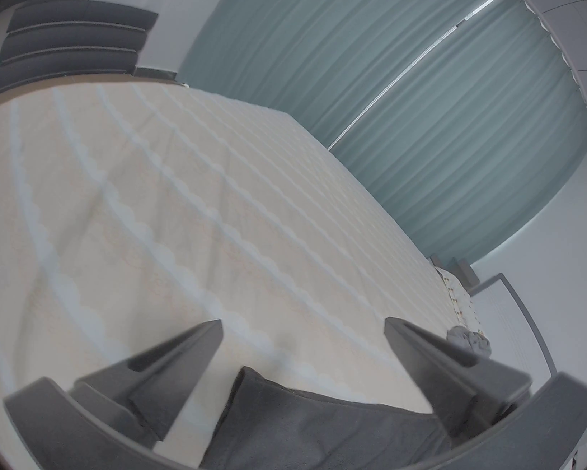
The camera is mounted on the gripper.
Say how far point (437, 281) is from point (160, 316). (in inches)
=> Approx. 51.2 in
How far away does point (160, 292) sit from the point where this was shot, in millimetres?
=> Approx. 124 mm
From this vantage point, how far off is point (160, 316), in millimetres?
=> Approx. 114 mm
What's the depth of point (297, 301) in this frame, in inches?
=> Approx. 8.2 in
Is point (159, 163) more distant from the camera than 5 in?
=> Yep
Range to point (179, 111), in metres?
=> Approx. 0.288 m
